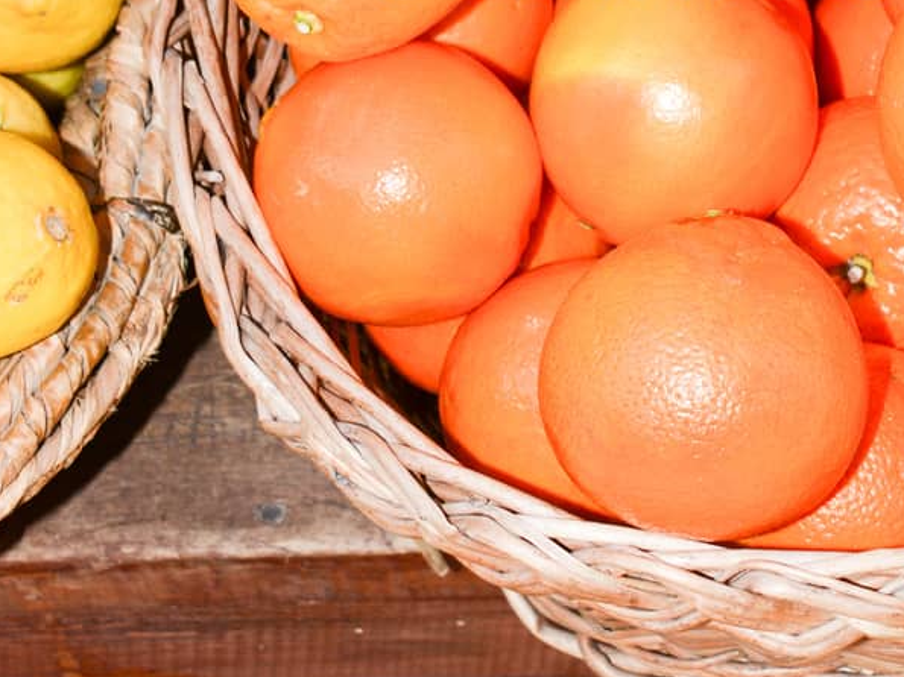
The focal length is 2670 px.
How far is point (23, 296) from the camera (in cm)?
70.0
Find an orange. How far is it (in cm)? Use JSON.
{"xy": [705, 381], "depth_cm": 62.3}
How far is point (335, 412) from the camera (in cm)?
67.6
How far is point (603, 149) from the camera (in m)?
0.675
